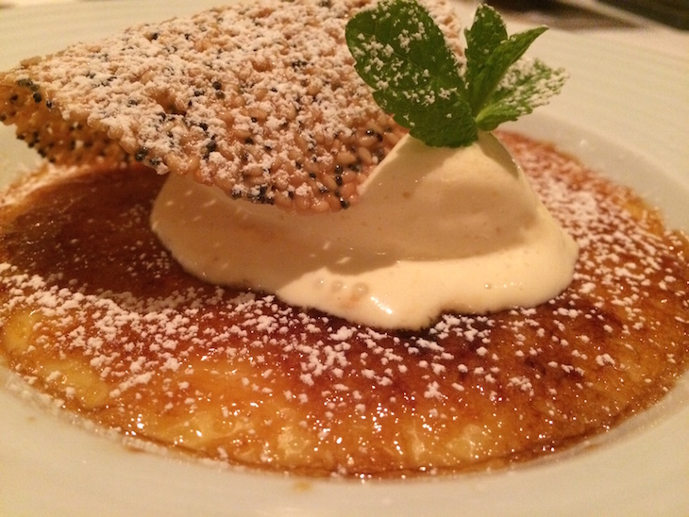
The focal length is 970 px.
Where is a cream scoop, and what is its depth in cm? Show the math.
Location: (385, 239)
Edge pixels: (162, 239), (570, 239)
Size in the image = 570 − 162 = 408 px
True size ≈ 7.1 cm
Depth = focal length × true size ÷ size in the image = 970 × 7.1 ÷ 408 = 16.9 cm
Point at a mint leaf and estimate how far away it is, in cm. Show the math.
Location: (520, 92)
Edge pixels: (477, 125), (561, 68)
Size in the image = √((561 − 477)² + (125 − 68)²) = 102 px
True size ≈ 1.8 cm
Depth = focal length × true size ÷ size in the image = 970 × 1.8 ÷ 102 = 17.1 cm
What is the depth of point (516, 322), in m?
0.17
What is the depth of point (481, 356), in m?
0.16
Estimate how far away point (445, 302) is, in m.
0.17
